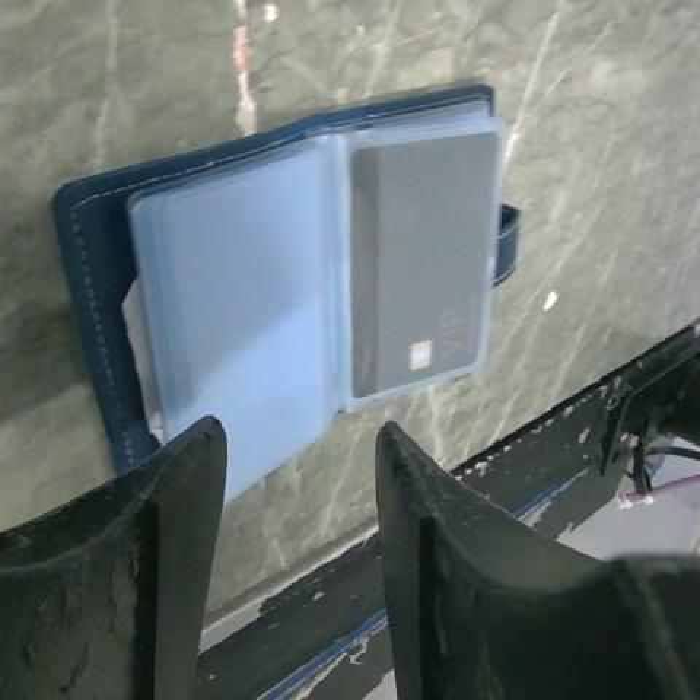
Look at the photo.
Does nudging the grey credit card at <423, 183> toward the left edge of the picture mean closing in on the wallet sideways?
yes
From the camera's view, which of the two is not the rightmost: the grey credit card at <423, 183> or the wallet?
the wallet
